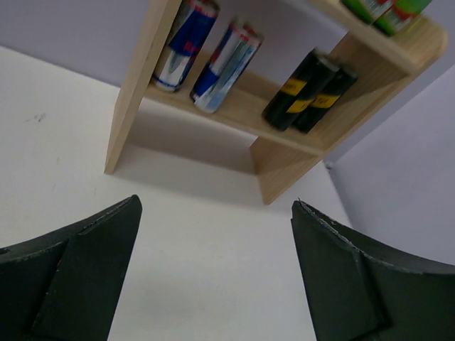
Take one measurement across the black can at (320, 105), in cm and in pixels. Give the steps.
Physical span ≈ 13.9 cm
Edge pixels: (300, 130), (351, 69)
Apparent span = √((351 - 300)² + (130 - 69)²) = 80 px
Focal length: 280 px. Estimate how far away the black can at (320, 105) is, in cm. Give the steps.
Depth = focal length · physical span / apparent span = 280 · 13.9 / 80 = 48.6 cm
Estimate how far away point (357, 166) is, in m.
0.980
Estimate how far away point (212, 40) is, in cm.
62.3
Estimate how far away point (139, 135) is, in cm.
63.0
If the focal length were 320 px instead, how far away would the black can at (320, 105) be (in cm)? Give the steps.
Depth = focal length · physical span / apparent span = 320 · 13.9 / 80 = 55.6 cm
